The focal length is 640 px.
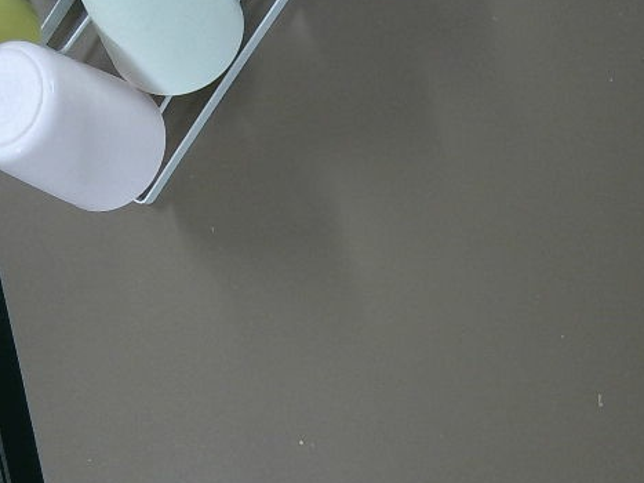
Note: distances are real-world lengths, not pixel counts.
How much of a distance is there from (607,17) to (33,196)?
0.395m

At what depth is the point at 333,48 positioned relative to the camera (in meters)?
0.417

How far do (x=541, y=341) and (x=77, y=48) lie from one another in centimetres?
36.3

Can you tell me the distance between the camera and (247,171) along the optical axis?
0.427m

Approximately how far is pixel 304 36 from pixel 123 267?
199 millimetres

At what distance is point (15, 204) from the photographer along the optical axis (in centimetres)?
44.8

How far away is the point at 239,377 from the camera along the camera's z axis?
0.432 metres

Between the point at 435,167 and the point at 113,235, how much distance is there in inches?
8.77

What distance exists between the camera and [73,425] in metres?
0.448

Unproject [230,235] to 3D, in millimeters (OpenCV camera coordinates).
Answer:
(-61, -4, 429)

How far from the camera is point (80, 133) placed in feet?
0.951

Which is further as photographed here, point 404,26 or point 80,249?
point 80,249

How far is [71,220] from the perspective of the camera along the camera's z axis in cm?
44.4

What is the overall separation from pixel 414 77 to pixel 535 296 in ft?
0.512

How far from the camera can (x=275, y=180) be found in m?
0.424

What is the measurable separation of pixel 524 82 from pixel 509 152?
0.044m

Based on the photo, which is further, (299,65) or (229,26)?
(299,65)

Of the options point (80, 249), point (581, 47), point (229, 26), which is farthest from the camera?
point (80, 249)

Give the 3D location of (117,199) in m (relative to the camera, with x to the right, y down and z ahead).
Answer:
(-0.109, -0.023, 0.338)

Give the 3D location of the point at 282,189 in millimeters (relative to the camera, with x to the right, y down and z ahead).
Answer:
(-27, -34, 424)

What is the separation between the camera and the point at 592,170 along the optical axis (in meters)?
0.399

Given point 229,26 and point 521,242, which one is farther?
point 521,242

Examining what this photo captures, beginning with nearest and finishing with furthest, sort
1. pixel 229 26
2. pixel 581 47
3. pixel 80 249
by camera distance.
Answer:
pixel 229 26 < pixel 581 47 < pixel 80 249
